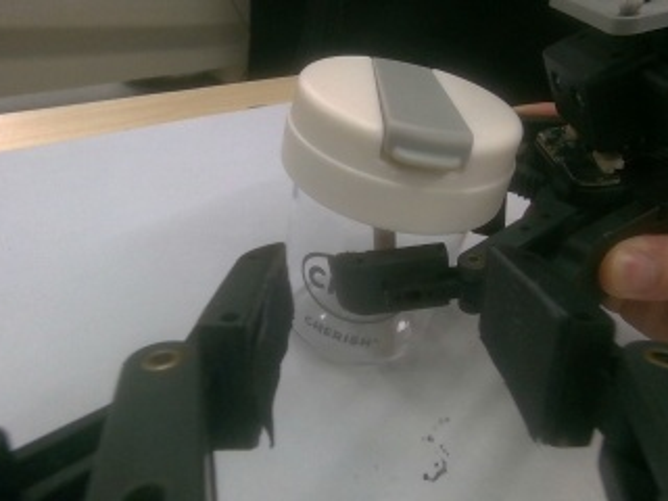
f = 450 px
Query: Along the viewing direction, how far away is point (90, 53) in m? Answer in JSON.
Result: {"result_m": 1.334}
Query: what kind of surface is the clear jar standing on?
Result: It's on a flat white surface with a few dark marks on it.
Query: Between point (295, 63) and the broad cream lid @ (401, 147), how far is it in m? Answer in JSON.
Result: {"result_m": 1.371}
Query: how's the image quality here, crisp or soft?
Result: It's soft and a bit grainy, with dull lighting.
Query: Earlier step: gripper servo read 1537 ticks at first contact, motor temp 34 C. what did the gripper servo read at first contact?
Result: 1537 ticks
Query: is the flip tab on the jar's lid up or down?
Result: The grey tab is folded down flat against the lid.
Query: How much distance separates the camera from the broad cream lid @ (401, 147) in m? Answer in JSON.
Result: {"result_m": 0.128}
